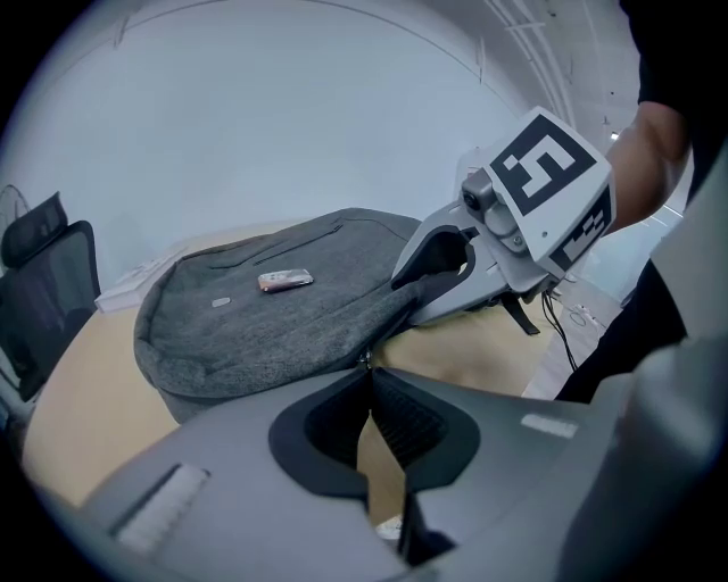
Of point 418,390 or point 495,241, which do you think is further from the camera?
point 495,241

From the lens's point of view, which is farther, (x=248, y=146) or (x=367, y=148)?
(x=367, y=148)

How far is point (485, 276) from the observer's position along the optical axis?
11.0cm

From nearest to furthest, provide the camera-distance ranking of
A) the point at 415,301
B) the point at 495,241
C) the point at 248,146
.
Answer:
the point at 495,241 < the point at 415,301 < the point at 248,146

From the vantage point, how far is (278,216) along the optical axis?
0.775m

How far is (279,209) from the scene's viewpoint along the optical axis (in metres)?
0.763

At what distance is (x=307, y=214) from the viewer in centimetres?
84.1

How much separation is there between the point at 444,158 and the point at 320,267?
4.489 feet

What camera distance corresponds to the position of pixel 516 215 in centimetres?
7.8

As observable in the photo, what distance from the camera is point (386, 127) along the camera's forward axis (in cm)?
76.5

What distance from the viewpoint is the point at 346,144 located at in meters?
0.739

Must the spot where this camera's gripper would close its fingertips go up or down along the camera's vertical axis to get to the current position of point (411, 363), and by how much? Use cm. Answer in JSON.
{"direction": "down", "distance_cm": 2.2}

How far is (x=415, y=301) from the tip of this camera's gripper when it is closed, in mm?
74

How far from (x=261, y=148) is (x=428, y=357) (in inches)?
38.61

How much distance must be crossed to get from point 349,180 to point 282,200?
37.2cm

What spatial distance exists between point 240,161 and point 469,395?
3.294 feet

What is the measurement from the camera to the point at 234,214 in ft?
2.201

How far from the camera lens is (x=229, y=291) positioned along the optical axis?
189 millimetres

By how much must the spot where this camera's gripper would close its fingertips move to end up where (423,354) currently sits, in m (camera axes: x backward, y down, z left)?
(-0.055, 0.016, -0.052)

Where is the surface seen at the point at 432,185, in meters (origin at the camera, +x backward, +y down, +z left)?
(-1.098, -0.740, -0.489)

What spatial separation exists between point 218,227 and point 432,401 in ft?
3.312

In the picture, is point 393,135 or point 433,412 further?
point 393,135

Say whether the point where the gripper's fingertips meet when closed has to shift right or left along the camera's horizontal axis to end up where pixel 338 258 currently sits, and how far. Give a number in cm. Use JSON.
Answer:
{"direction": "left", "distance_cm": 4.8}

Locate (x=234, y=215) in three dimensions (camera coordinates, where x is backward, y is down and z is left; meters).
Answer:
(-0.673, -0.346, 0.628)

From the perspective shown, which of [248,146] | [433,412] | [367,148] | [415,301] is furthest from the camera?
[367,148]

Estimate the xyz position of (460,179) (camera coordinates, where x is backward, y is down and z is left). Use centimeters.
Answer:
(-113.1, -86.2, -75.0)

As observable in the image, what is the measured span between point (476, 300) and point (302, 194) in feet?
2.986
